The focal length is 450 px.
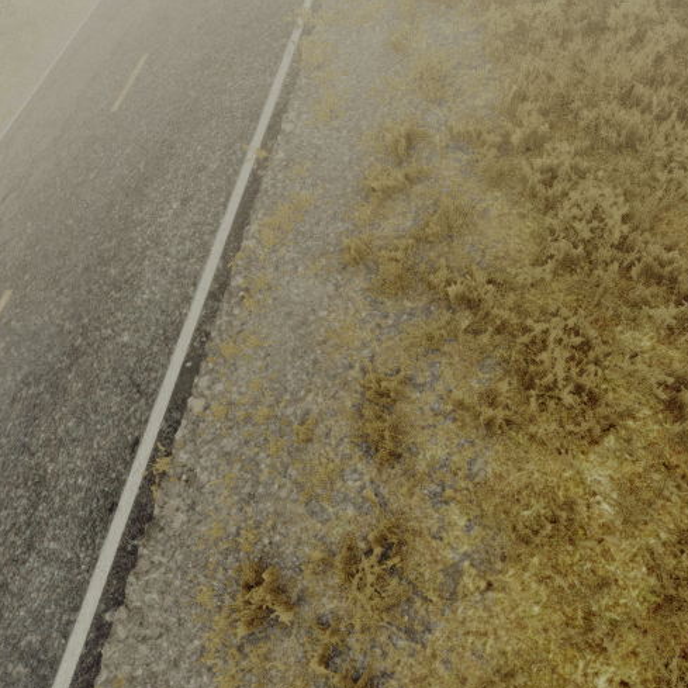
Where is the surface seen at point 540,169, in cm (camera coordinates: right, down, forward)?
(239, -212, 521)

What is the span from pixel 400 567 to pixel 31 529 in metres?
4.17

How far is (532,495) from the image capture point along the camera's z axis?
3.98 meters

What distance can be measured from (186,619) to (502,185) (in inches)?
228

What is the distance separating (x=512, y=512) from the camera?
396 centimetres

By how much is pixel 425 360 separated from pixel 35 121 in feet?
34.9

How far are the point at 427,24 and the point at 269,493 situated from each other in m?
7.58

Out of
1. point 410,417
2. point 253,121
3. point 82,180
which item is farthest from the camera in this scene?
point 82,180

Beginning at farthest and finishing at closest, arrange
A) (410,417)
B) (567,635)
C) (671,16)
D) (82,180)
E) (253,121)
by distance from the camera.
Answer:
(82,180), (253,121), (671,16), (410,417), (567,635)

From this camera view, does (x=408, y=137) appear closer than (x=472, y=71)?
Yes

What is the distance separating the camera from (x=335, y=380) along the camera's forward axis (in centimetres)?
498

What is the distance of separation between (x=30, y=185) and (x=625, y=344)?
10.2 metres

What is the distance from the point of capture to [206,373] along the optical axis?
5.64 meters

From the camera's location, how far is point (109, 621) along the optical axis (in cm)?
468

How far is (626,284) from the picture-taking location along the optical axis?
175 inches

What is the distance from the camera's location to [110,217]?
7.38 meters

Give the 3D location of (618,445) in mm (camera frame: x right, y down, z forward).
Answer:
(2353, 860, 3753)

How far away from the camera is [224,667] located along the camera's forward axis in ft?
13.7

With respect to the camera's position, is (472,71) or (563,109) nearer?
(563,109)

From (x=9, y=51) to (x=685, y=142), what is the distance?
15.7 m

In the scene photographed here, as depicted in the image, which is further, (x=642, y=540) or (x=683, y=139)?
(x=683, y=139)

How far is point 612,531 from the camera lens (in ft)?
12.0

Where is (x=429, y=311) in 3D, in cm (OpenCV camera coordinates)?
(96, -37, 492)
